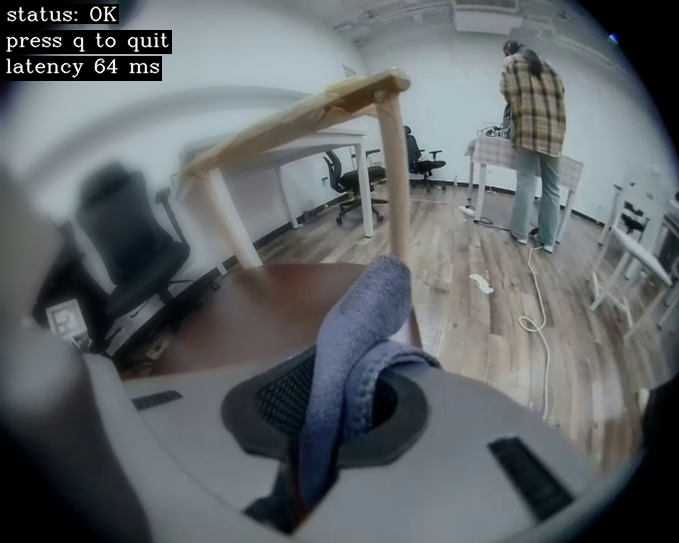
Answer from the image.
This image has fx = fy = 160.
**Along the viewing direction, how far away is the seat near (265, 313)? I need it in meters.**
roughly 0.22 meters

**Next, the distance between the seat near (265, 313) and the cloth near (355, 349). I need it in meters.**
roughly 0.18 meters

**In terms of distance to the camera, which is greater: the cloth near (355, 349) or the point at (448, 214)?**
the point at (448, 214)

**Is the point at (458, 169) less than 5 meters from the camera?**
yes

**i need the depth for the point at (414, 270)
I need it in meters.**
roughly 0.83 meters

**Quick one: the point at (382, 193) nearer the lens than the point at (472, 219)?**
no

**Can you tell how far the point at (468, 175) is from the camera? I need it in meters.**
roughly 2.01 meters

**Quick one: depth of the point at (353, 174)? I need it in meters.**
roughly 1.35 meters

